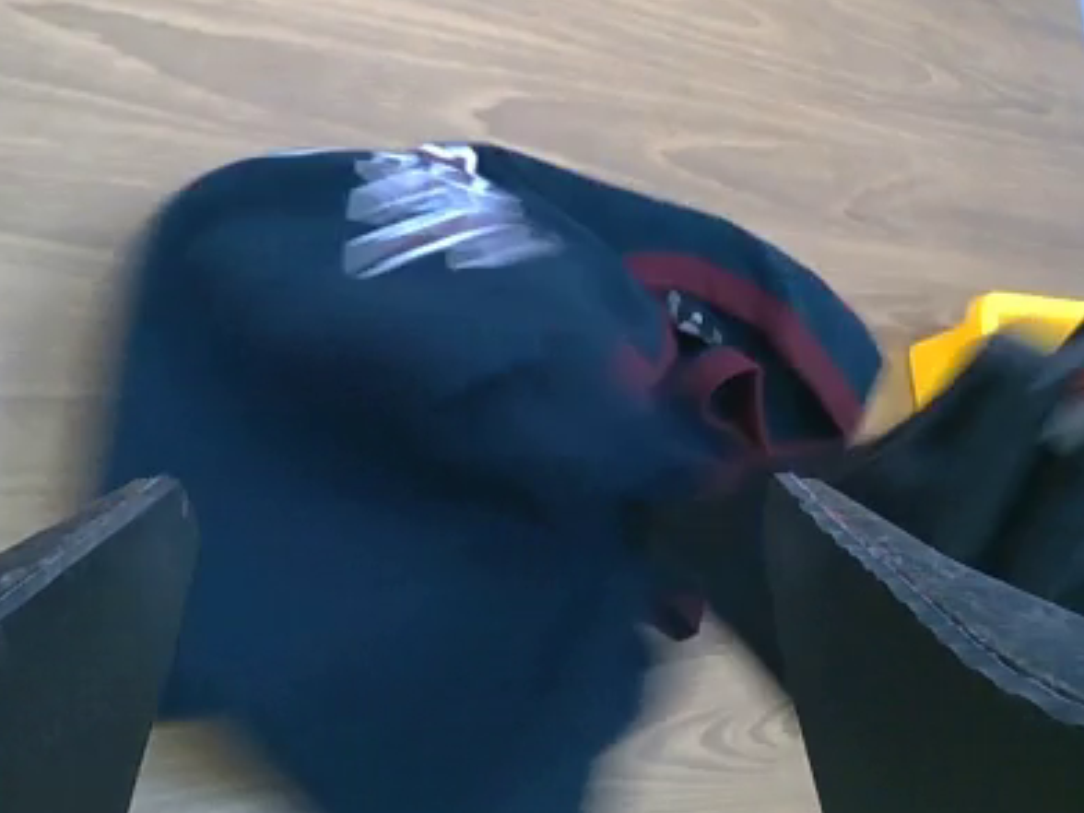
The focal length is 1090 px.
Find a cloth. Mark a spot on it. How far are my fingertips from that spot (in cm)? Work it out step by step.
Where the fingertips would meet: at (476, 501), depth ≈ 14.9 cm
Cloth: at (421, 374), depth ≈ 37.6 cm
Ahead = object depth − fingertip depth = 37.6 − 14.9 = 22.7 cm
Right of the fingertips ≈ -2.8 cm
Down from the fingertips ≈ -1.9 cm
Straight-line distance = √(ahead² + right² + down²) = √(22.7² + (-2.8)² + (-1.9)²) = 23.0 cm
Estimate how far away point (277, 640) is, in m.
0.365
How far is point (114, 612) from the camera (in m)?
0.123
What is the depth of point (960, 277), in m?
0.656
